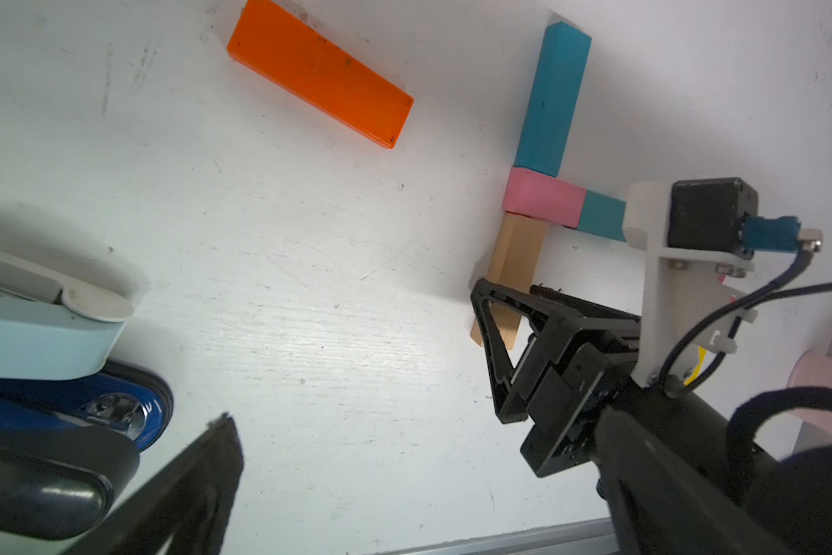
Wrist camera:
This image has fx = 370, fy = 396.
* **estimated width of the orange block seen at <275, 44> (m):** 0.030
